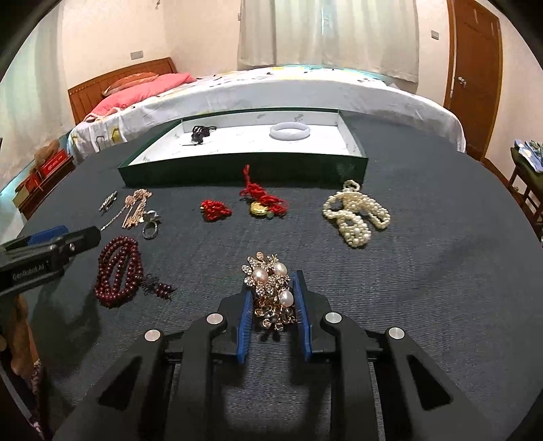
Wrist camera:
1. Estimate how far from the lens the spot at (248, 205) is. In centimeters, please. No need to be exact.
20
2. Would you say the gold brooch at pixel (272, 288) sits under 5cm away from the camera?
No.
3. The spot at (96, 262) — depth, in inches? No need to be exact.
6
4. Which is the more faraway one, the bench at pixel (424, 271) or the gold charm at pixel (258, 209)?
gold charm
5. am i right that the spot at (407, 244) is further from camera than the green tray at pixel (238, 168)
No.
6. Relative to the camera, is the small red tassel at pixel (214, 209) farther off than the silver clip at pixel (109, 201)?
No.
